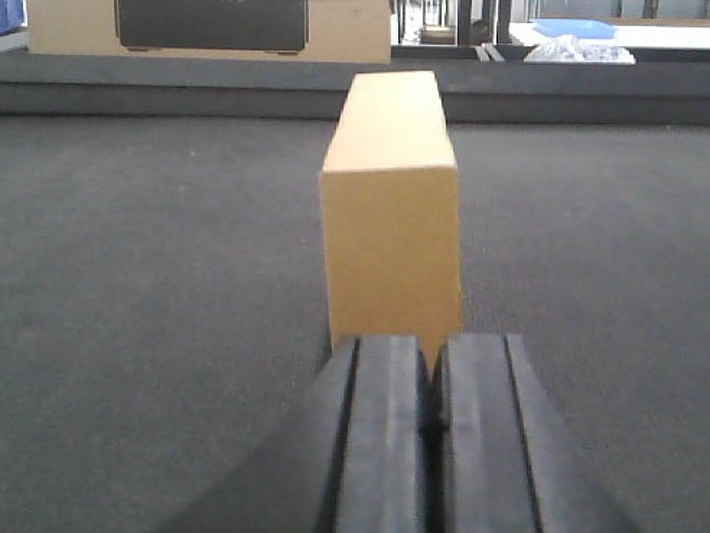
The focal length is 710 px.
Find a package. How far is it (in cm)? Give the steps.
Location: (393, 226)
Edges: (321, 220), (457, 216)
Size in the image = √((457 - 321)² + (220 - 216)²) = 136 px
True size ≈ 5.2 cm
Depth = focal length × true size / size in the image = 710 × 5.2 / 136 = 27.1 cm
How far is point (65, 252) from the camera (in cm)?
54.6
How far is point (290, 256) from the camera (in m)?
0.544
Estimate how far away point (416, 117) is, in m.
0.344
